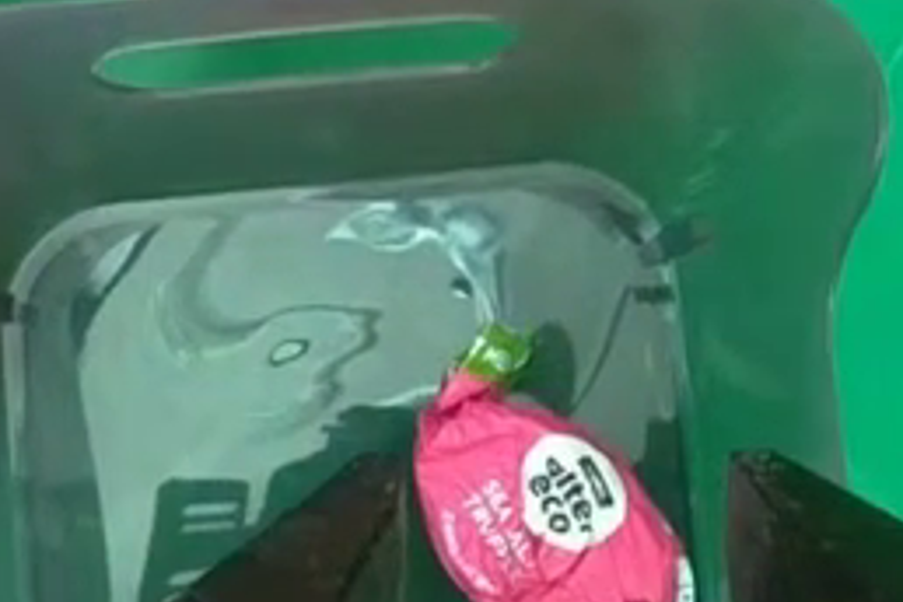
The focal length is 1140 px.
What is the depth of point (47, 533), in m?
0.204
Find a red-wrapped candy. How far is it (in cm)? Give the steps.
Location: (547, 530)
Edge pixels: (471, 597), (628, 474)
Size in the image = sqrt((628 - 471)**2 + (597 - 474)**2) = 199 px
True size ~ 3.3 cm
Depth = focal length * true size / size in the image = 1140 * 3.3 / 199 = 18.9 cm
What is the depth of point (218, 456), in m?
0.207
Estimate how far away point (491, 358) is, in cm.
20.1
